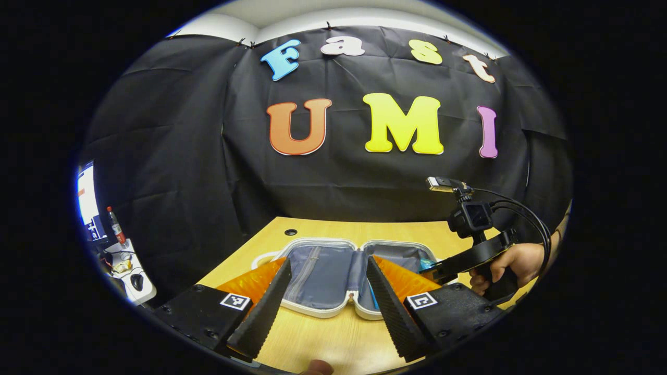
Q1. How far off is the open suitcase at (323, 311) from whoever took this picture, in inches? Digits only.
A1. 8.9

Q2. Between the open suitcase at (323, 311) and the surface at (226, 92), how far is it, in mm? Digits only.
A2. 1096

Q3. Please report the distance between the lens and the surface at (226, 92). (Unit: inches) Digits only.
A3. 24.3

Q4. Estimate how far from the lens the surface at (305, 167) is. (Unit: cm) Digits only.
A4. 72.1

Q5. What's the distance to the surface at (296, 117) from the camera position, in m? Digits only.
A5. 0.672

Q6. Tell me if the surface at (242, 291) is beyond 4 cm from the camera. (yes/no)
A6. yes

